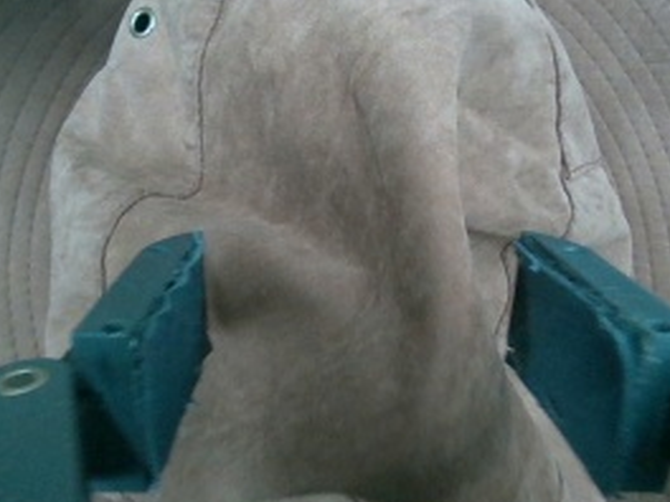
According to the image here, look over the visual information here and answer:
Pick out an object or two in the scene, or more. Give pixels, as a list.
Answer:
- soft crown (348, 122)

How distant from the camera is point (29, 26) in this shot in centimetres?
20.3

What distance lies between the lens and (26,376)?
0.069m

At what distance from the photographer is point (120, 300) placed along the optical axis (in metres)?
0.082

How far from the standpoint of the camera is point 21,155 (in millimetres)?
206

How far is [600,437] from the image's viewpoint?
0.270 ft

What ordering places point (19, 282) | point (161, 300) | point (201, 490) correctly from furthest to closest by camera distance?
point (19, 282)
point (201, 490)
point (161, 300)

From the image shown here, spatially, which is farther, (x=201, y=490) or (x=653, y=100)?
(x=653, y=100)

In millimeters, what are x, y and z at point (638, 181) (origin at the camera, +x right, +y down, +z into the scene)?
(120, -28, 222)

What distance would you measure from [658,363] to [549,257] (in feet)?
0.100

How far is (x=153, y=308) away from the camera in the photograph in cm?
8.1

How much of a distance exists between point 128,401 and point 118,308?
14mm

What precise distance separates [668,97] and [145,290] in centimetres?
22.6

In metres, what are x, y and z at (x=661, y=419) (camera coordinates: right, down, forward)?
(0.044, 0.023, 0.077)

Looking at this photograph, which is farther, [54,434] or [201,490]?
[201,490]

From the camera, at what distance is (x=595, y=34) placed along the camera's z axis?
0.225m

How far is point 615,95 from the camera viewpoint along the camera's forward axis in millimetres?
224

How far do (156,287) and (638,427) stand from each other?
2.84 inches
